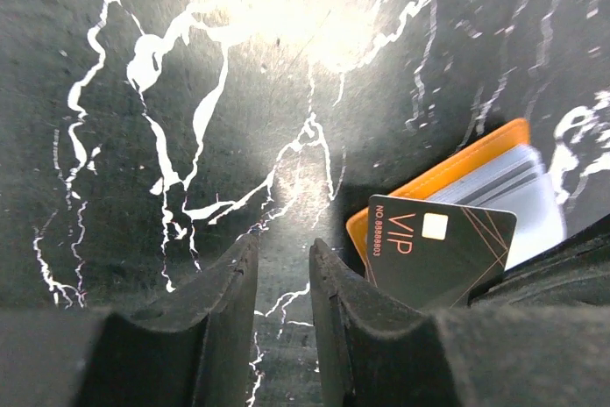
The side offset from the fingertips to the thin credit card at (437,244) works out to 63 mm to the right.
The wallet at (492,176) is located 114 mm from the end effector's fingertips.
